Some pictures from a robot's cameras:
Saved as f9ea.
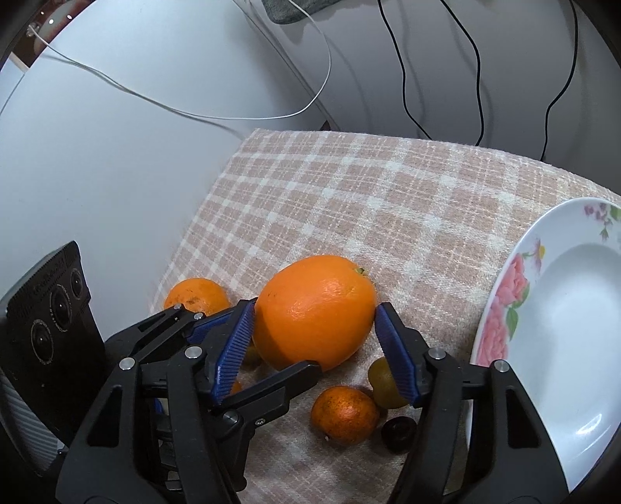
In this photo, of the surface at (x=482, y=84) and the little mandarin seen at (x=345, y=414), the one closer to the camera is the little mandarin seen at (x=345, y=414).
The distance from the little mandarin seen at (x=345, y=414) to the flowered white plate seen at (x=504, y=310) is 95mm.
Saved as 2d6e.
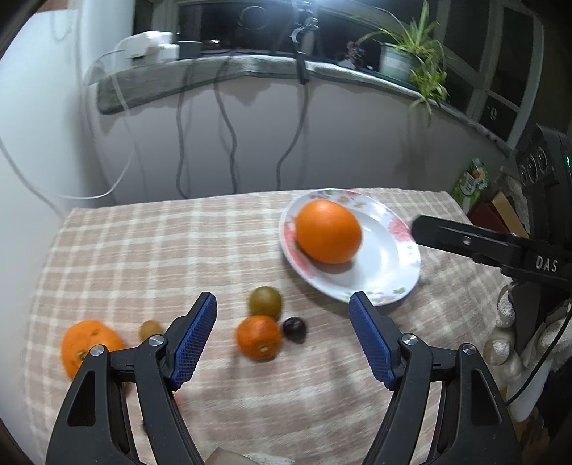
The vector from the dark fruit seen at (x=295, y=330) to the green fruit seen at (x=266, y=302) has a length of 36mm.
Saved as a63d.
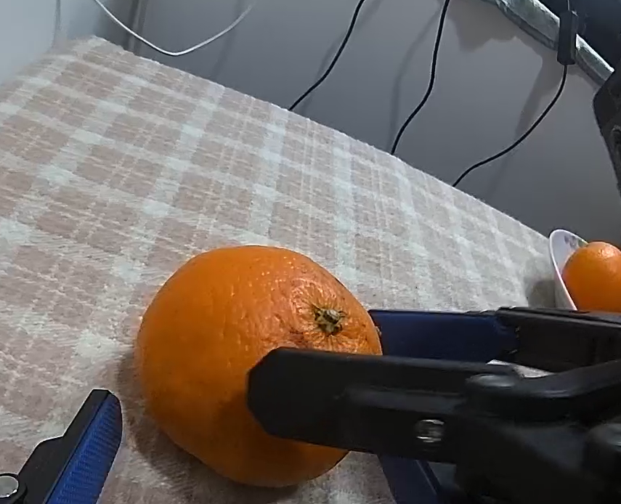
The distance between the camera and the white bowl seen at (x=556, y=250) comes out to 311mm.
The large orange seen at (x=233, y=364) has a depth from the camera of 99mm.
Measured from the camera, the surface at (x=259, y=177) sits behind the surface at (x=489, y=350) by 103mm.
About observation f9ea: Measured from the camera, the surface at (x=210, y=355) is 72mm away.
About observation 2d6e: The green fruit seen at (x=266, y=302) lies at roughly 191mm from the camera.
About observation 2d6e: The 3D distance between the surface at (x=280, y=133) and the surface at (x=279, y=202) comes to 212mm.
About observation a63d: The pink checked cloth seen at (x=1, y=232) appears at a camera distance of 144mm.
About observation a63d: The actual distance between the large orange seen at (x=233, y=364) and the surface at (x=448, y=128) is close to 502mm.
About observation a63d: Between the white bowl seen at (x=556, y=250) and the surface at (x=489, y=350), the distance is 218mm.
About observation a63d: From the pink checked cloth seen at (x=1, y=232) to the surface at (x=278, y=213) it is 134mm.
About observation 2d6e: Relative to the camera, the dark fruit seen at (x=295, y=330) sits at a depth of 182mm.
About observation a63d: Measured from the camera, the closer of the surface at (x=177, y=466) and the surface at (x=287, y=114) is the surface at (x=177, y=466).
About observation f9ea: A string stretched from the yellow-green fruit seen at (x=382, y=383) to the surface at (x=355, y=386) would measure 36mm.
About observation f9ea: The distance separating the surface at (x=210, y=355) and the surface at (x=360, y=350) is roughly 101mm.
